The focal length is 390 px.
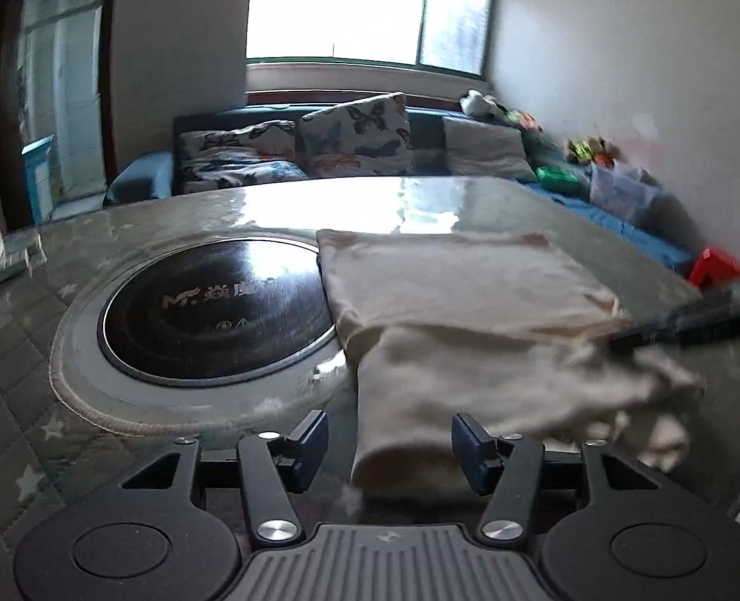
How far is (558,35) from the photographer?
2.066 metres

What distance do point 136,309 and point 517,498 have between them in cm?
32.8

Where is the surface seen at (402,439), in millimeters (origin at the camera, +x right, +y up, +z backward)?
(15, -64, -167)

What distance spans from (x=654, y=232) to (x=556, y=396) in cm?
214.9

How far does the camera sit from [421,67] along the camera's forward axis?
274.6 cm

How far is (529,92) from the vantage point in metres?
2.536

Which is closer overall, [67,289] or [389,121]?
[67,289]

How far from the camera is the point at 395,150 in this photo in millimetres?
2047

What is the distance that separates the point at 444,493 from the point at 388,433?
0.130ft

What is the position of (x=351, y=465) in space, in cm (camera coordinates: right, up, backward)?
(-1.0, -8.3, -18.0)

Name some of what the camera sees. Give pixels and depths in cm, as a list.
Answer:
- cream garment [465,294]: 32.9 cm
- round black induction hob [217,314]: 29.3 cm
- red stool [714,268]: 118.1 cm

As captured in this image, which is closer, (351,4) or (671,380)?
(671,380)

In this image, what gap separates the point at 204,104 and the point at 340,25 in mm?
1375

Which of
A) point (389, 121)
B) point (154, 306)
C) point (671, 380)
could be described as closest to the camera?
point (671, 380)

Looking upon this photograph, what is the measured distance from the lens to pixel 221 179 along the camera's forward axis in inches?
61.97

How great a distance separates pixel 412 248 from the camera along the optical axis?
0.406 m

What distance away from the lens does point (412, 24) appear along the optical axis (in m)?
2.521

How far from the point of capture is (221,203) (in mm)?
523
